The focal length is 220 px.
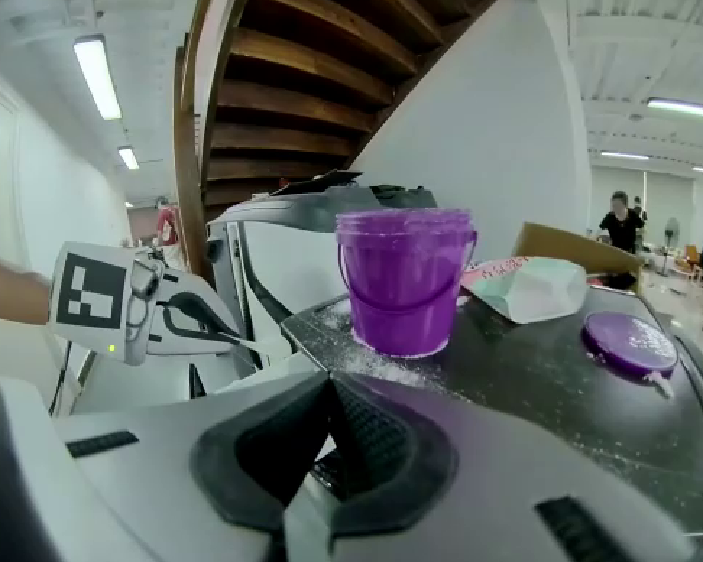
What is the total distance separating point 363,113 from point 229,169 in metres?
1.096

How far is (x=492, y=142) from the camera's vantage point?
1049mm

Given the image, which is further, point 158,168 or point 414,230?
point 158,168

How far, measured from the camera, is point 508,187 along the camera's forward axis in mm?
1089

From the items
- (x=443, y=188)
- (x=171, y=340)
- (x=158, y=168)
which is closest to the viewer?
(x=171, y=340)

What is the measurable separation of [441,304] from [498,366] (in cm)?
10.3

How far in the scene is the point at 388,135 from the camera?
1.485m

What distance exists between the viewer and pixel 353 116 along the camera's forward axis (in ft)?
4.445

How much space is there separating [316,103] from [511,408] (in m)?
1.616

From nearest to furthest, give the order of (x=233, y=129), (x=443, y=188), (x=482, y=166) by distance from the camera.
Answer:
(x=233, y=129) → (x=482, y=166) → (x=443, y=188)

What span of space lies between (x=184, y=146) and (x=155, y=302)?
153.0 centimetres

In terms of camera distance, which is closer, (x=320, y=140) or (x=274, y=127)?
(x=274, y=127)

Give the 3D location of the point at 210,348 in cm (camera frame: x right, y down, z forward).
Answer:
(-15.3, 7.7, 20.7)

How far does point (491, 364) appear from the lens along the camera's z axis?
0.744ft

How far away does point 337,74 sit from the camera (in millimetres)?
946

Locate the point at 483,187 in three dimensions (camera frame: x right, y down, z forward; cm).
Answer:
(82.7, -56.5, 118.2)

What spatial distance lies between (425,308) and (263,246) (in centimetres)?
49.7

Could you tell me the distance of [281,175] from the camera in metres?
1.555

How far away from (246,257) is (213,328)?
1.490ft

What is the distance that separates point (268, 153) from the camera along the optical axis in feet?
4.413

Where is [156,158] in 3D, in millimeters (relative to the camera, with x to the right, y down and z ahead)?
(-3751, -2366, 2900)

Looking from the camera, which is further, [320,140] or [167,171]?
[167,171]

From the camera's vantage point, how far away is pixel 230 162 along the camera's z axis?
1.243m
